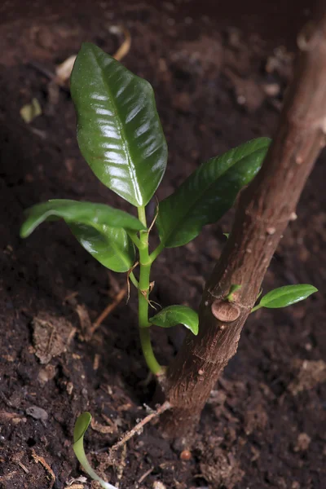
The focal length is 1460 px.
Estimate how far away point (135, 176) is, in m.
0.59
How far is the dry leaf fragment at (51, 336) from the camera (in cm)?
64.0
